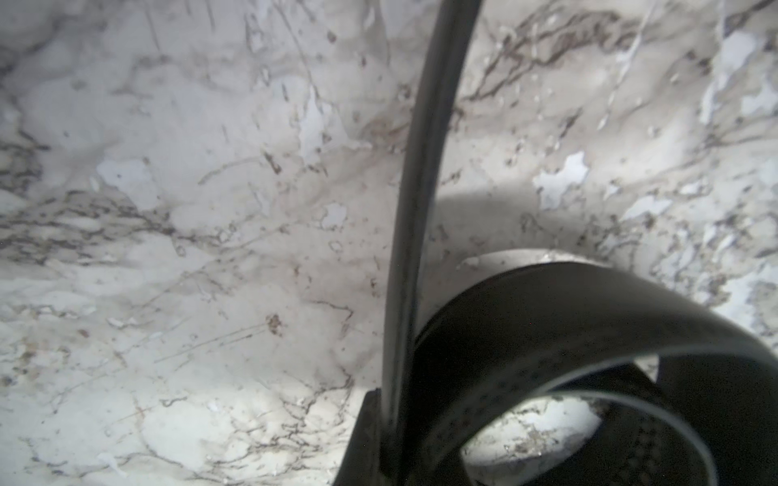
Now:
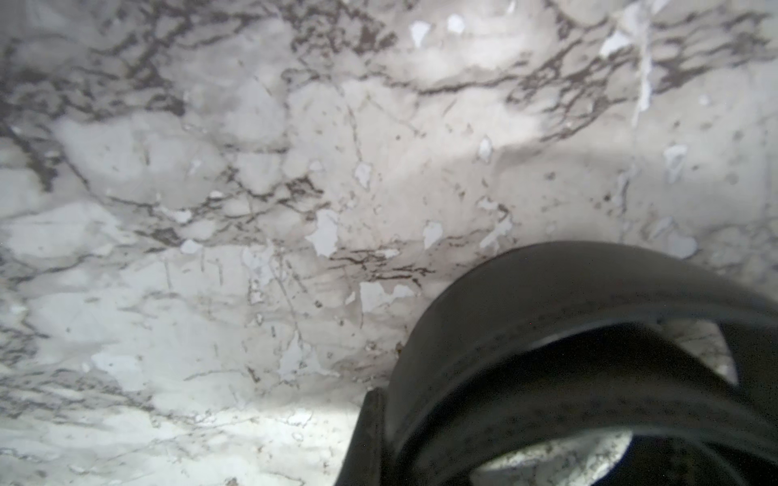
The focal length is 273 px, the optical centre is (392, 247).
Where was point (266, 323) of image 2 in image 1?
[275, 81]
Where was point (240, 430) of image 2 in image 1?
[271, 247]
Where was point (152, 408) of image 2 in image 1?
[173, 230]
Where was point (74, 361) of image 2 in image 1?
[81, 177]
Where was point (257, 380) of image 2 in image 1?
[277, 171]
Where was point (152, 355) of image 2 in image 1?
[158, 154]
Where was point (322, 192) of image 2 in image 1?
out of view
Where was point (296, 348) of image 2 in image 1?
[315, 112]
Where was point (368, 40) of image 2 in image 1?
out of view
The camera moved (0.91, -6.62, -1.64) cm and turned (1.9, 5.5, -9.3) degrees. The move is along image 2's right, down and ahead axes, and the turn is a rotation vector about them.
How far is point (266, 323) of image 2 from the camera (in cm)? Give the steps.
Match in image 1: (275, 81)
Lens distortion: small, but non-square pixels can throw off triangulation
Depth by eye ≈ 8.7 cm
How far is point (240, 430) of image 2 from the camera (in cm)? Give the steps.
Match in image 1: (271, 247)
Lens distortion: small, but non-square pixels can throw off triangulation
Depth by eye ≈ 9.8 cm
